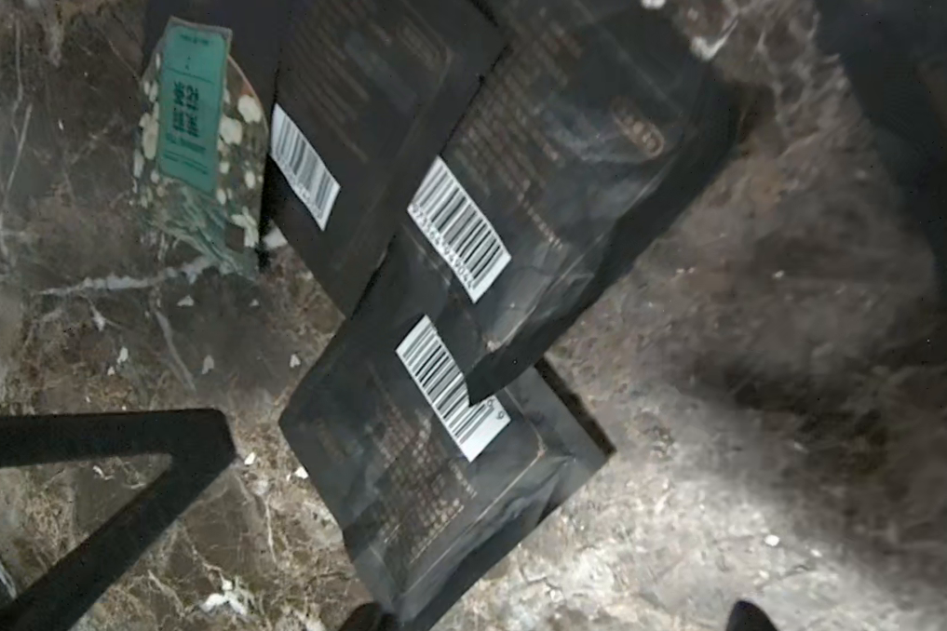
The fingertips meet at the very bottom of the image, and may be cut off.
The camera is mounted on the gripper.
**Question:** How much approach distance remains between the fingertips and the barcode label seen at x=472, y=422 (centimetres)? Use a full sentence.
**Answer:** Moving straight along its axis, the tool tip reaches the level of the barcode label seen at x=472, y=422 after 6.8 centimetres.

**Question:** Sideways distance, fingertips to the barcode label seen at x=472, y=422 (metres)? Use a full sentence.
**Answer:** To line the gripper up with the barcode label seen at x=472, y=422, it needs to move 0.021 metres to the left.

